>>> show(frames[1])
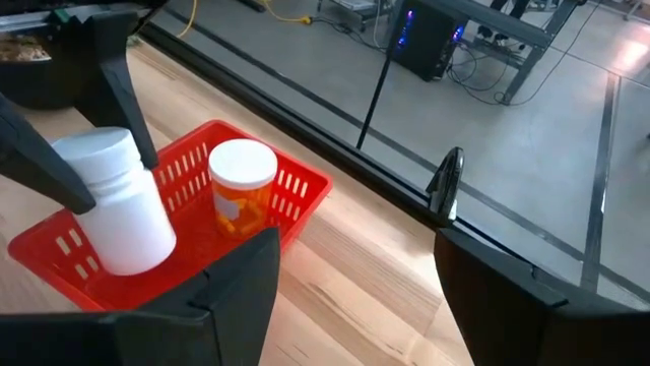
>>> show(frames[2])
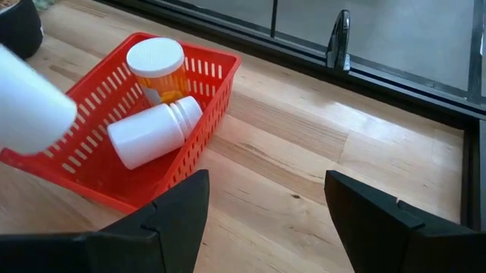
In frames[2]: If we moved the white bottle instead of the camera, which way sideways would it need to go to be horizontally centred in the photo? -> right
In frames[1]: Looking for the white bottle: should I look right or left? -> left
